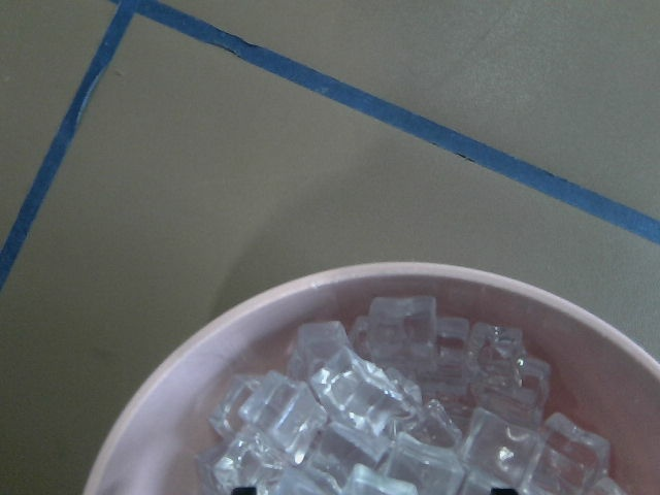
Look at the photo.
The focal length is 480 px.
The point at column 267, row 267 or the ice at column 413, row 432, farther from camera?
I think the point at column 267, row 267.

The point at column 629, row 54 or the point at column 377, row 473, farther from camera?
I think the point at column 629, row 54.

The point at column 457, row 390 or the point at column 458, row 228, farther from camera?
I think the point at column 458, row 228.

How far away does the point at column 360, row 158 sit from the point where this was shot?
23.8 centimeters.

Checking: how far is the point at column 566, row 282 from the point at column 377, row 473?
Approximately 12.8 centimeters.

